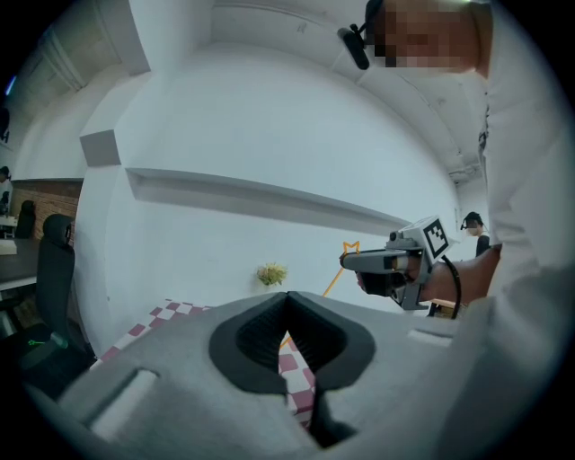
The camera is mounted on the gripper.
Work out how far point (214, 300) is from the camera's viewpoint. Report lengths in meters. about 0.696 meters
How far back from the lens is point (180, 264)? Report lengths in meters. about 0.653 meters
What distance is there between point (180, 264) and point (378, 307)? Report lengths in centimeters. about 165.0 centimeters
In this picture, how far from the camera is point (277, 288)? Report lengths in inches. about 31.7 inches
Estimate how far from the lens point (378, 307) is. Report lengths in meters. about 1.054 meters
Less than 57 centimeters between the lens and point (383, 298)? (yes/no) no
